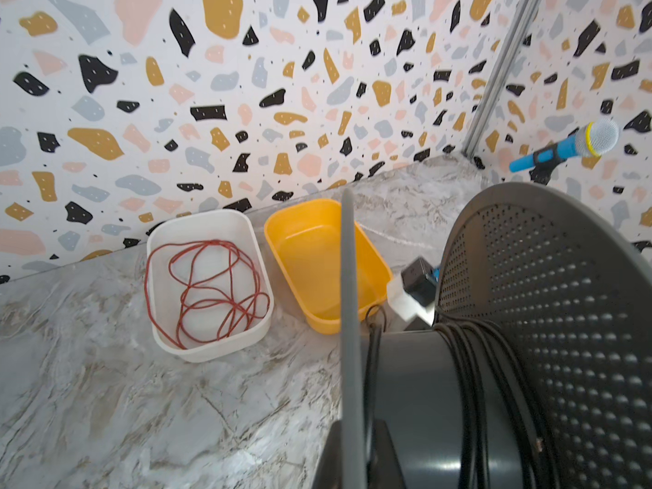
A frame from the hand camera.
Query: Between pixel (x=574, y=91) and the white tub at (x=214, y=352), how far is it?
Result: The distance is about 33 inches.
Query: Give me the range from the camera to pixel (x=243, y=476).
Result: Looks like 16 inches.
Query: how much deeper in the frame is pixel (x=74, y=395) than pixel (x=422, y=431)
Result: By about 14 inches.
Query: What distance separates pixel (x=355, y=51) from the camera?
Result: Somewhere near 23 inches.
Query: what is distance between pixel (x=111, y=400) and pixel (x=594, y=429)
Result: roughly 22 inches
